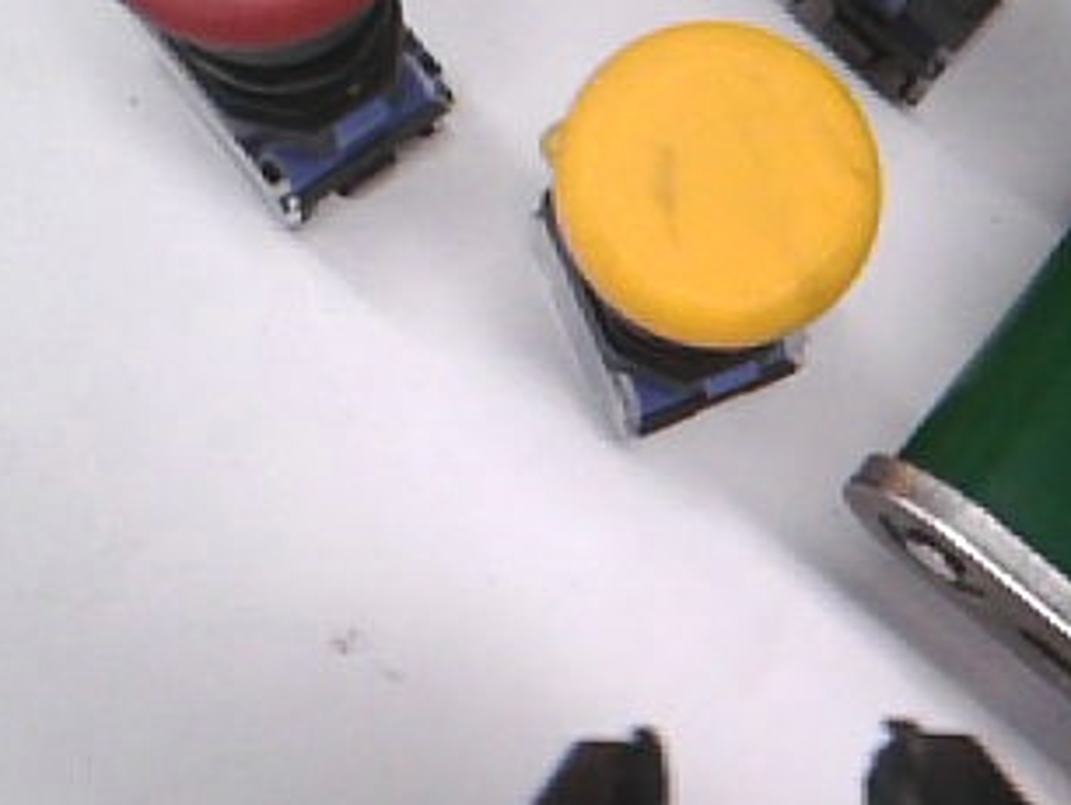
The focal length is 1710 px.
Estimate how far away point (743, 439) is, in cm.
26.8
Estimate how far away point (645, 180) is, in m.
0.20
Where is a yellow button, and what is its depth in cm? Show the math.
Pixel: (715, 166)
Opposite edges: (602, 70), (834, 302)
Size in the image = √((834 - 602)² + (302 - 70)²) = 328 px
Real size ≈ 3.8 cm
Distance = focal length × real size / size in the image = 1710 × 3.8 / 328 = 19.8 cm
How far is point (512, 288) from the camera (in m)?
0.27
